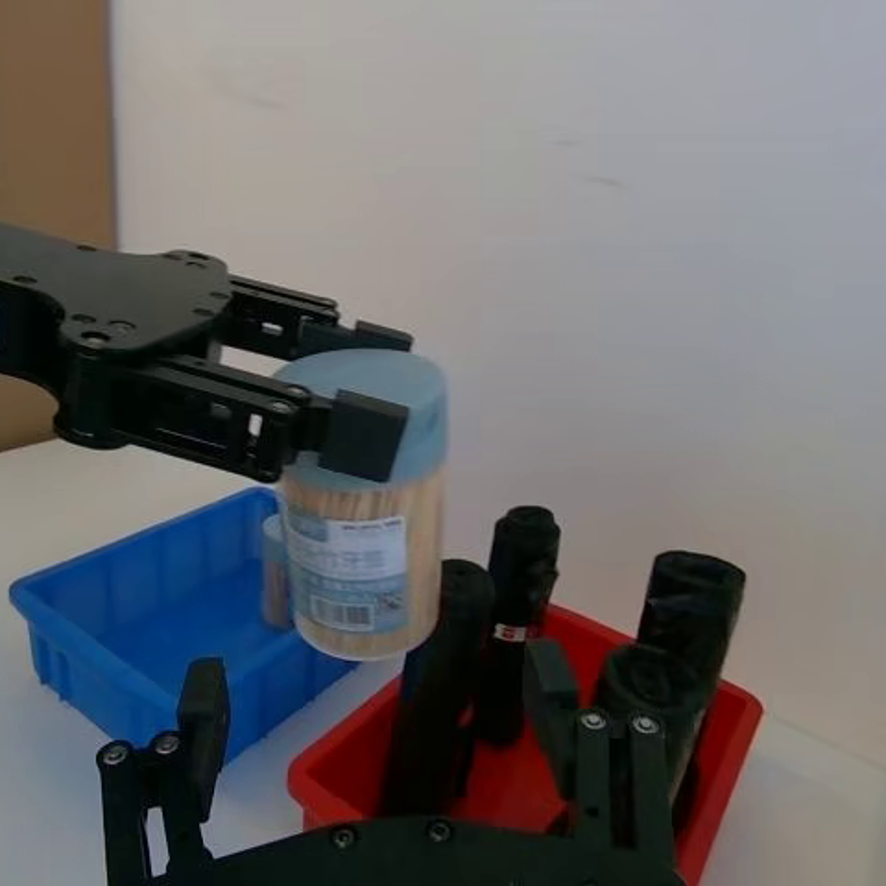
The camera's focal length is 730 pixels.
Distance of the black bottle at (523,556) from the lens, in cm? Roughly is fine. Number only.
42

